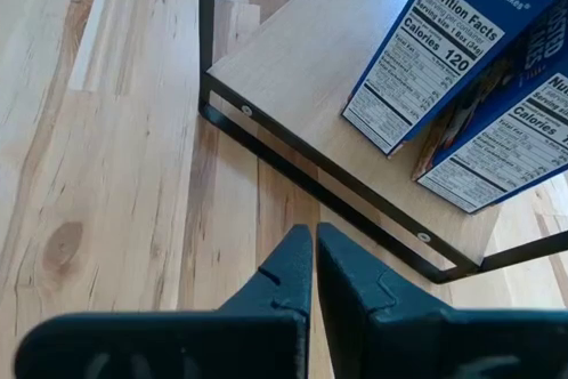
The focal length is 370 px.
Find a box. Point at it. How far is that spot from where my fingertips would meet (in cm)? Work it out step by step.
Where the fingertips would meet: at (317, 237), depth ≈ 10.9 cm
Box: at (473, 6), depth ≈ 13.9 cm
Forward = object depth − fingertip depth = 13.9 − 10.9 = 3.0 cm
Right of the fingertips ≈ 6.2 cm
Down from the fingertips ≈ -8.2 cm
Distance = √(forward² + right² + down²) = √(3.0² + 6.2² + (-8.2)²) = 10.7 cm
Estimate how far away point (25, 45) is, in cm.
25.8
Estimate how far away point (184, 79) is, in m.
0.275
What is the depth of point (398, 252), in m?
0.249
